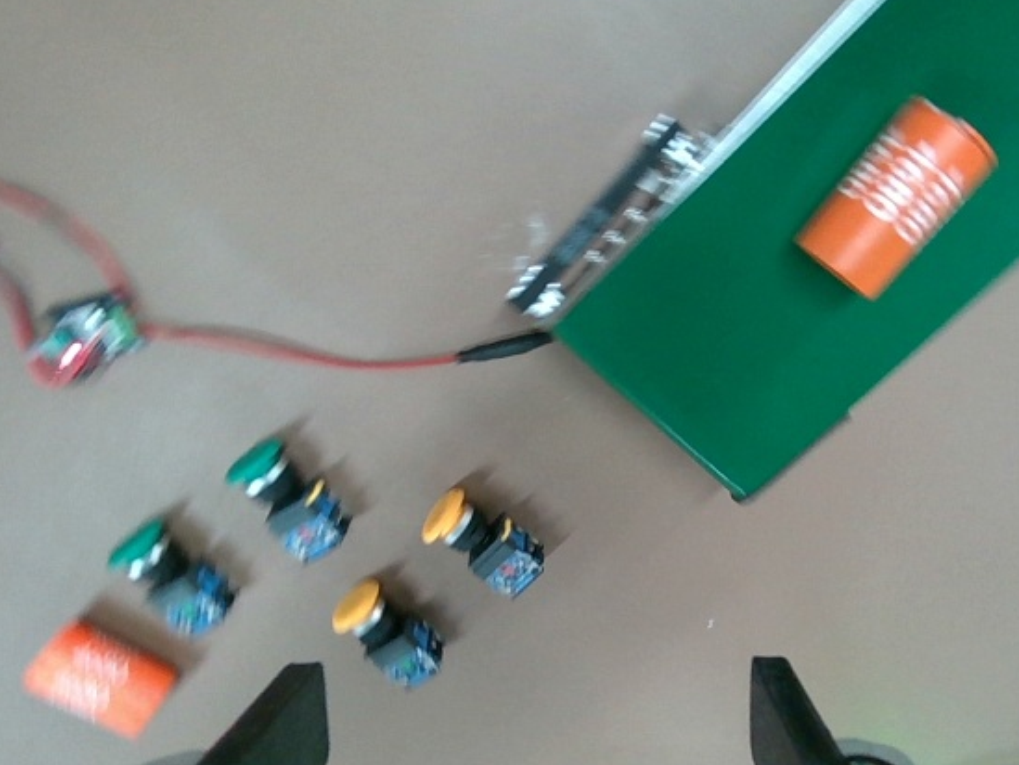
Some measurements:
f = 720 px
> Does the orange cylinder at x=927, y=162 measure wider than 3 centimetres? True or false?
True
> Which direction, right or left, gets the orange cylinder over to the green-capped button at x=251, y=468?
Left
